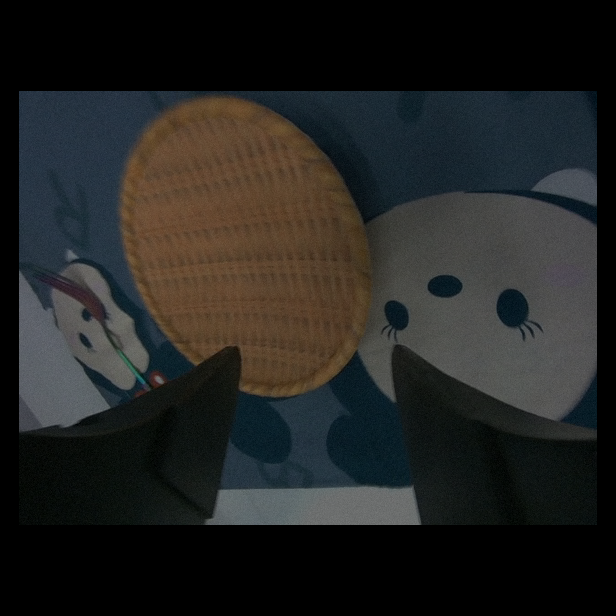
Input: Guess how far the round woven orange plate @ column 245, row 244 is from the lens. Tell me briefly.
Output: Maybe 21.4 cm.
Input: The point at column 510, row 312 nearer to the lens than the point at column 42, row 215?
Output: yes
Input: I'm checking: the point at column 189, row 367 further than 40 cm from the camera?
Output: no
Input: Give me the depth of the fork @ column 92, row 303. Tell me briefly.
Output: Close to 33.0 cm.
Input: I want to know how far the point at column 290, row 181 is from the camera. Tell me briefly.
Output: Estimated at 17.8 cm.
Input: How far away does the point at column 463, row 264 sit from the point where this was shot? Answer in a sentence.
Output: That's 16.5 cm.
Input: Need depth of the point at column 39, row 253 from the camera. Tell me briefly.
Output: Depth: 34.1 cm.
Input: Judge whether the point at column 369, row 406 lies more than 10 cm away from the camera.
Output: yes
